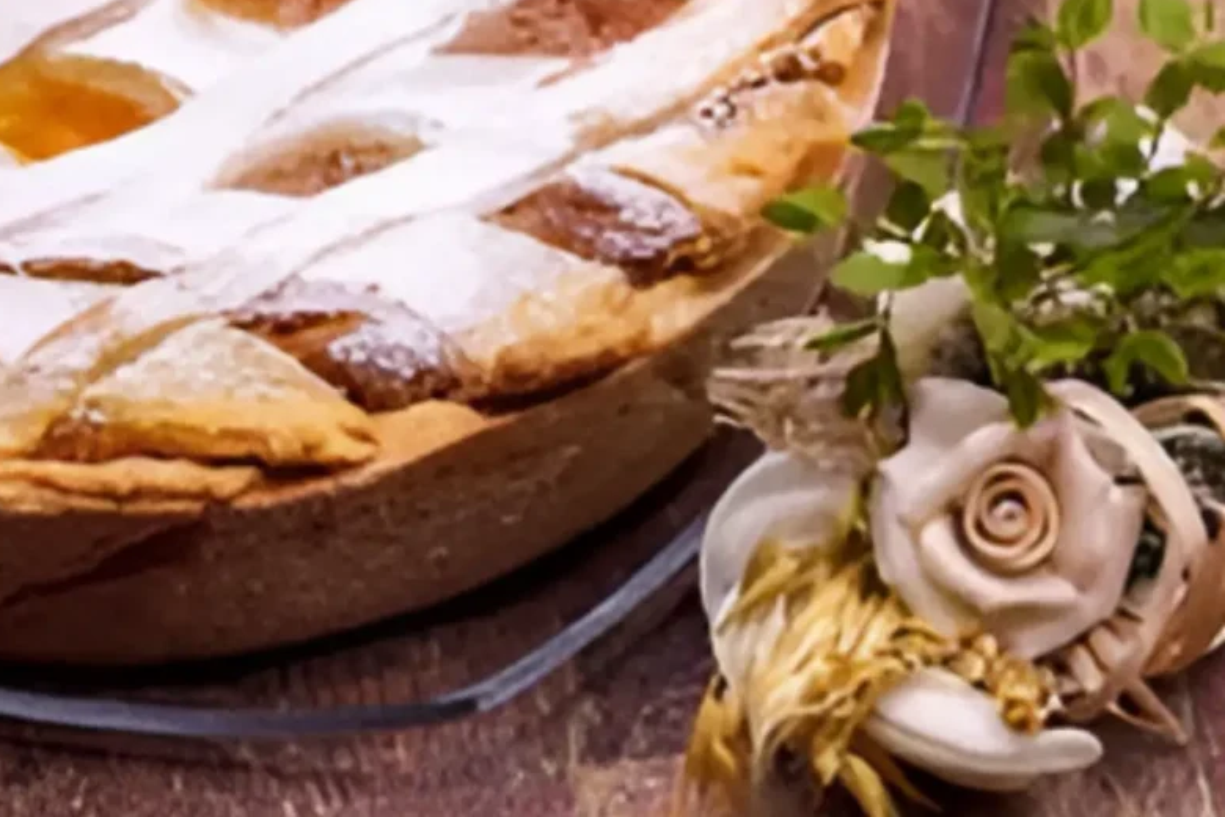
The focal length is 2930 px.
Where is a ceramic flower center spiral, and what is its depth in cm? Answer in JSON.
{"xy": [1010, 519], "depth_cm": 40.0}
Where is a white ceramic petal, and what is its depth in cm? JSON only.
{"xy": [972, 737], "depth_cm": 41.0}
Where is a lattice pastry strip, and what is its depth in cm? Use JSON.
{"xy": [498, 299], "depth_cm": 49.8}
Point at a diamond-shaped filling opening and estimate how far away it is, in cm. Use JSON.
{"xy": [55, 104], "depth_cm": 54.3}
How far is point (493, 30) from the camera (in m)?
0.546
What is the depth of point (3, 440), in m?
0.477
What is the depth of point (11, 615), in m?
0.488
